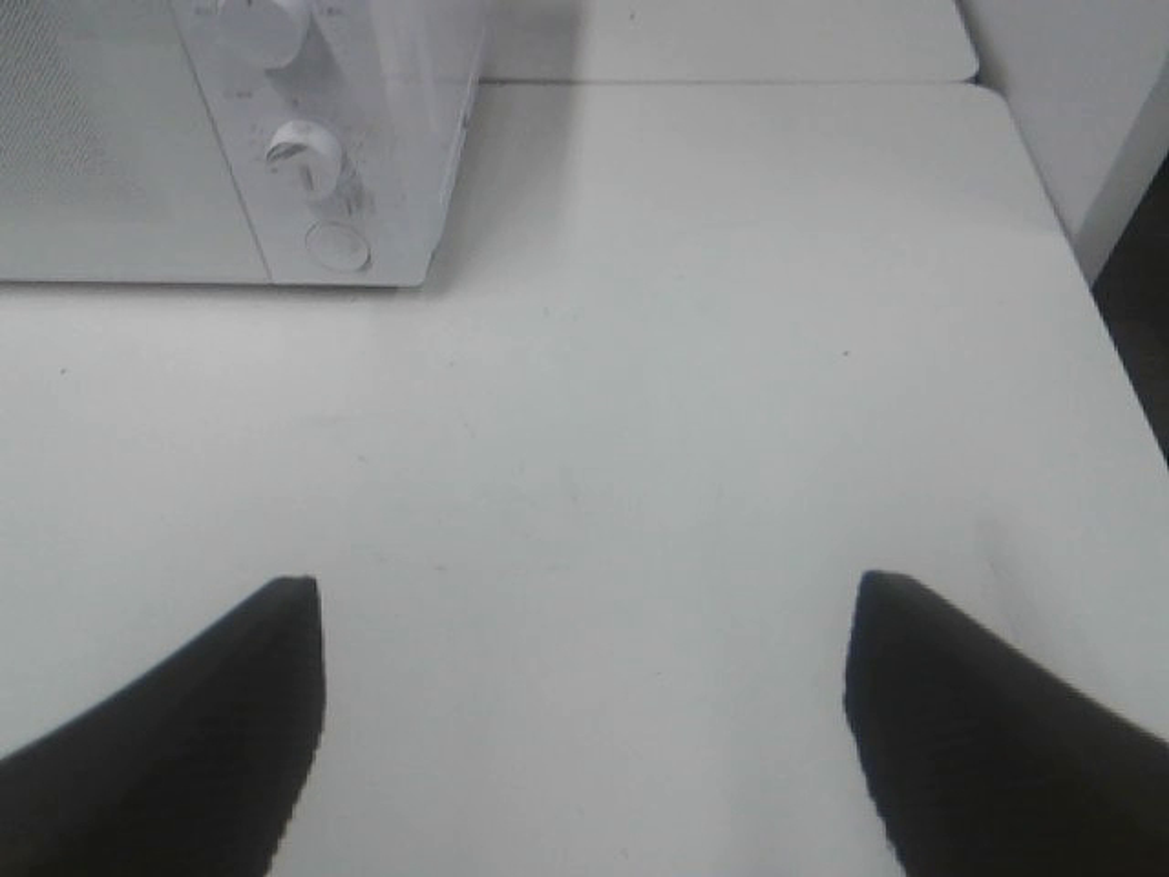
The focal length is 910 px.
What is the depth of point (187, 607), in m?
0.43
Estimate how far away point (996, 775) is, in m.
0.09
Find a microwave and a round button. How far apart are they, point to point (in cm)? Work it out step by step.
Microwave: at (192, 141), depth ≈ 47.5 cm
Round button: at (335, 245), depth ≈ 52.3 cm
Difference in the image plane ≈ 7.5 cm
Depth difference = 52.3 - 47.5 = 4.8 cm
Total distance = √(difference in the image plane² + depth difference²) = √(7.5² + 4.8²) = 8.9 cm
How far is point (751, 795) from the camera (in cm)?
37.1
